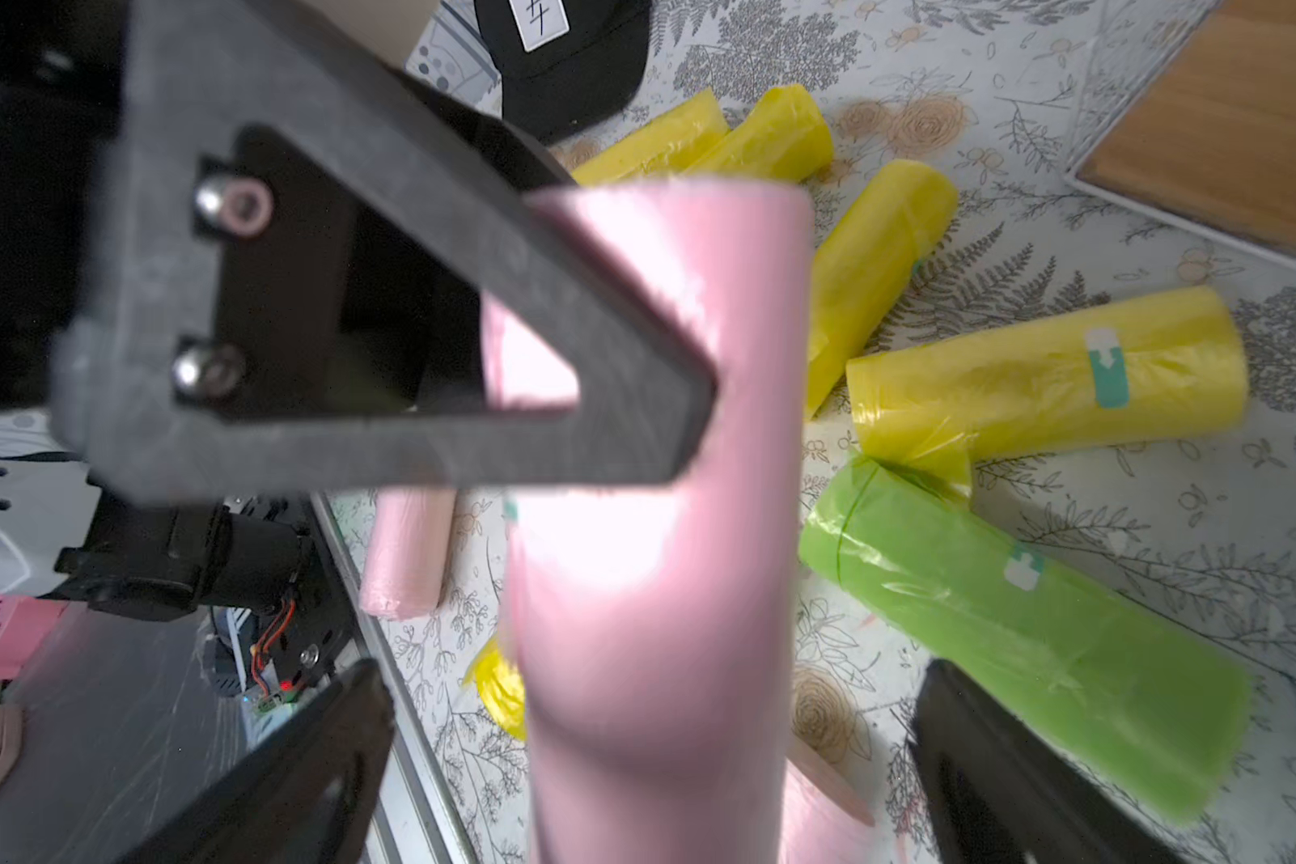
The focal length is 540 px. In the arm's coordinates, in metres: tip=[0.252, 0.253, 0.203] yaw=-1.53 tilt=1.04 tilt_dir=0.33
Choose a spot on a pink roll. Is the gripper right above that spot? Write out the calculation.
Pink roll: at (655, 567)
Going straight down, the gripper lands at: (655, 689)
Error right in the picture: about 0.014 m
Error up in the picture: about 0.012 m
Picture right, in the arm's axes = (cos(yaw), sin(yaw)) = (cos(-1.53), sin(-1.53)) = (0.041, -0.999)
Picture up, in the arm's axes = (-sin(yaw), cos(yaw)) = (0.999, 0.041)
Move = error right * picture right + error up * picture up = 0.014 * (0.041, -0.999) + 0.012 * (0.999, 0.041) = (0.013, -0.013) m
Target = tip + move = (0.252, 0.253) + (0.013, -0.013) = (0.265, 0.240) m
Length of the move = sqrt(0.013^2 + (-0.013)^2) = 0.018 m
Lined up (within 0.02 m)? 0.018 < 0.02, so yes
